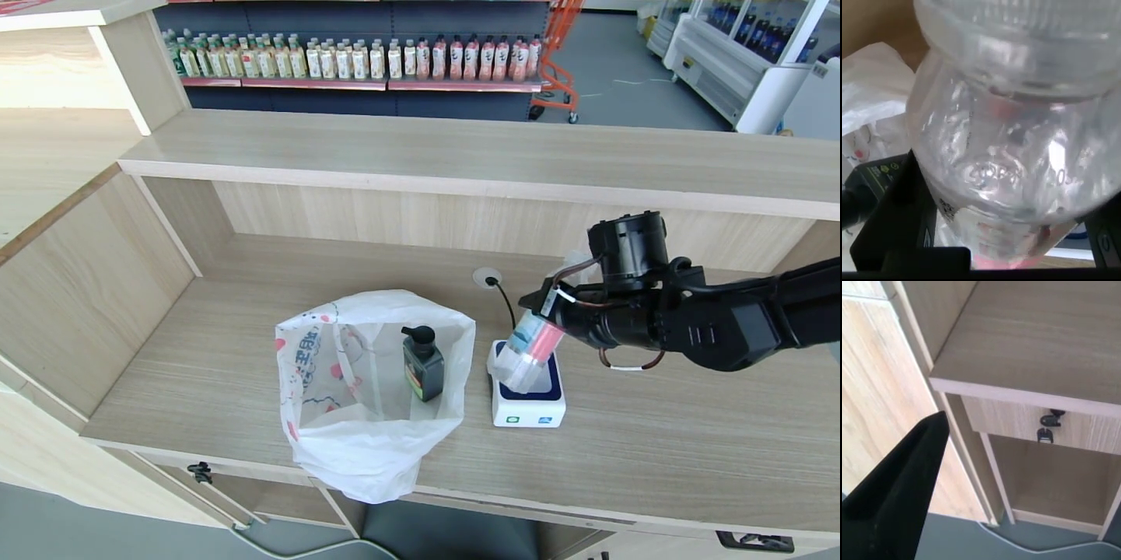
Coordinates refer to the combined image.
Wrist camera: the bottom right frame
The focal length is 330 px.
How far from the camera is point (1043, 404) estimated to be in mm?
437

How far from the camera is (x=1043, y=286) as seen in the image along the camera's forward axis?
552 millimetres

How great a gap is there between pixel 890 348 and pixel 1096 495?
2.365 ft

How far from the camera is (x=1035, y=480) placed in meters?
0.99

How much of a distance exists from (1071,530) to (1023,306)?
738mm

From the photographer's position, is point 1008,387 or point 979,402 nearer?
point 1008,387

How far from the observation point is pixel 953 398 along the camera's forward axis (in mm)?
546

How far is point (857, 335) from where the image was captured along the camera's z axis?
0.45 m

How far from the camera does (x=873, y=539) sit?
0.08m

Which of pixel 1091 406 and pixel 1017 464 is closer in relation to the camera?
pixel 1091 406

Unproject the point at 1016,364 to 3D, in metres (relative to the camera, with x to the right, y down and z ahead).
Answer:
(0.049, -0.076, 0.459)

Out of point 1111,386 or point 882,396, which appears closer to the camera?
point 1111,386

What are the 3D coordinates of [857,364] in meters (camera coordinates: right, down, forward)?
(-0.166, -0.076, 0.506)

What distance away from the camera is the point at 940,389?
1.581ft

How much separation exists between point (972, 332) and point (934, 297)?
74 mm

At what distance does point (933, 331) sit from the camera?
468 millimetres

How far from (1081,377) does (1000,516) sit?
0.69 meters
